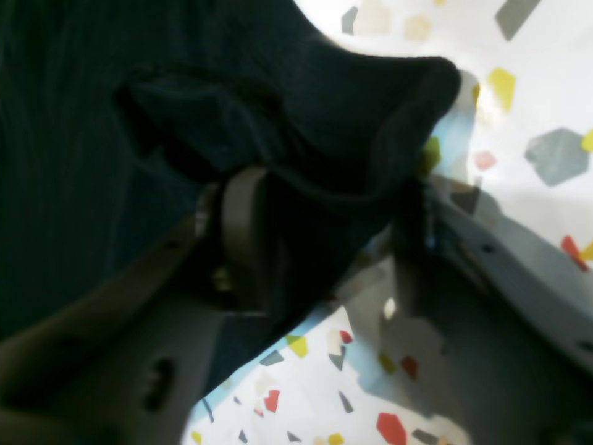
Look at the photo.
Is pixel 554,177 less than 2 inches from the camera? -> No
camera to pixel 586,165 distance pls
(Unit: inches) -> ~2.7 inches
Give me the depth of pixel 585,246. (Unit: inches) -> ~2.8 inches
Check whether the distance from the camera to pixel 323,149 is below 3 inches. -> No
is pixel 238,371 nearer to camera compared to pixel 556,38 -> No
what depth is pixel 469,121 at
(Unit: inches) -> ~3.2 inches
